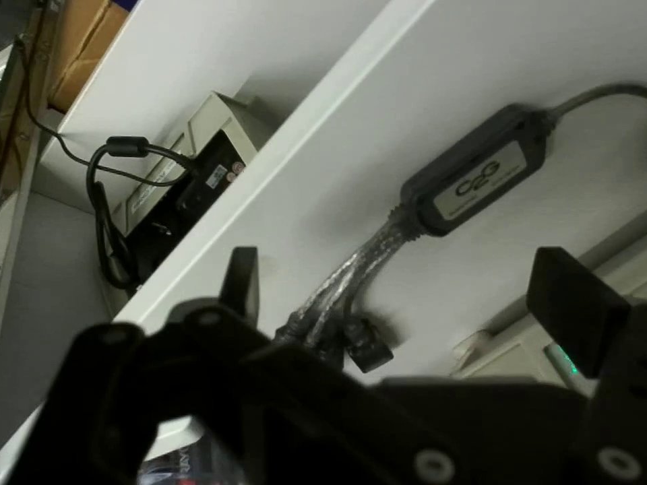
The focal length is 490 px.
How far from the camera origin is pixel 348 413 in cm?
7.7

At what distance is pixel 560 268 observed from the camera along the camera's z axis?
14.6cm

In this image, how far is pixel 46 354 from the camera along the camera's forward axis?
0.389m

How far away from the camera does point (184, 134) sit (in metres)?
0.477

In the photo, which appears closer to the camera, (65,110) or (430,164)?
(430,164)

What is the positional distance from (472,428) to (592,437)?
1.9 centimetres

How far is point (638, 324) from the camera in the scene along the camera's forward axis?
11.6 centimetres

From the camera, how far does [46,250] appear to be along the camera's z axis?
0.477 metres

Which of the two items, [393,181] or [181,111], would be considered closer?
[393,181]

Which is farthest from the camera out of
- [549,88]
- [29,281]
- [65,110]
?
[65,110]

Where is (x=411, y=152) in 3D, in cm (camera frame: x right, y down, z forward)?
(3.2, -3.3, 18.3)

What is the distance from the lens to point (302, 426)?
8.3cm

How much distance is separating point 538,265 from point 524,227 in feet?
0.229

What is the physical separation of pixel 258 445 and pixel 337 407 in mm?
29

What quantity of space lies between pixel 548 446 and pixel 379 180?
0.123 meters

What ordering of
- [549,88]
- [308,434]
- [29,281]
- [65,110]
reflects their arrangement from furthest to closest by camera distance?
1. [65,110]
2. [29,281]
3. [549,88]
4. [308,434]

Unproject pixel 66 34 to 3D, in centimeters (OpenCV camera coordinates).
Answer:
(-34.0, -27.5, 64.6)

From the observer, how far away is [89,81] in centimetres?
47.8

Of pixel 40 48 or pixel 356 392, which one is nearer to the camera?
pixel 356 392

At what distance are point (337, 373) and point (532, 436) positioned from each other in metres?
0.034

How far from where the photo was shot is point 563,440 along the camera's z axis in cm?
7.7

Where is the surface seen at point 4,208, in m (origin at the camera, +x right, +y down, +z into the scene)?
(-0.283, -0.030, 0.432)

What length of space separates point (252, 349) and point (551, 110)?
147mm
